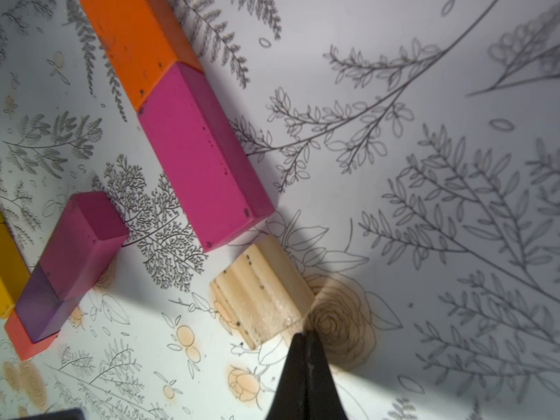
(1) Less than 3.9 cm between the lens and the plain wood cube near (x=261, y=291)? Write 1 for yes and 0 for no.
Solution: 0
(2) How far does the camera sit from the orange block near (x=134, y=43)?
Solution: 9.4 cm
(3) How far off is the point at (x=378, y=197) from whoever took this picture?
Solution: 7.6 cm
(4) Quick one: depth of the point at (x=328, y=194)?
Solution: 8.4 cm
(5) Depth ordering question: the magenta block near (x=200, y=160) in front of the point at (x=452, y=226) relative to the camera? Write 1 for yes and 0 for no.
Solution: 0
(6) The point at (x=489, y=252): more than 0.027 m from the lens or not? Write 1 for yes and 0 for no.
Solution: 1
